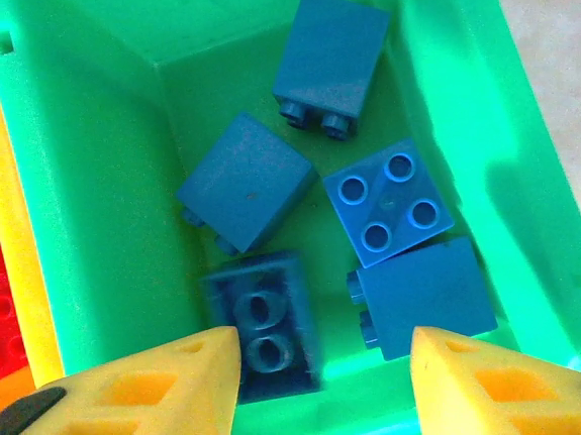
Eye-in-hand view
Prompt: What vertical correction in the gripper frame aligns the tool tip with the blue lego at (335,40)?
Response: The gripper's vertical error to the blue lego at (335,40), expressed in its own frame, is 6.2 cm up.

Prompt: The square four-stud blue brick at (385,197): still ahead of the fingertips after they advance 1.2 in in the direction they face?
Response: yes

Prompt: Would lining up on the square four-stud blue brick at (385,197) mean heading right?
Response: yes

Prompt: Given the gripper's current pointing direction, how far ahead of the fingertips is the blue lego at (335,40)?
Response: Depth-wise, along the approach, the blue lego at (335,40) lies in front of the fingers by 7.6 cm.

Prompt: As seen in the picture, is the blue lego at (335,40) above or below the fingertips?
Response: In the picture, the blue lego at (335,40) is above the fingertips.

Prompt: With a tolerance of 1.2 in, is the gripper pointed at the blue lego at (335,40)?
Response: no

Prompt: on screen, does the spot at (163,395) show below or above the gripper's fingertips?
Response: In the frame, the spot at (163,395) is below the gripper's fingertips.

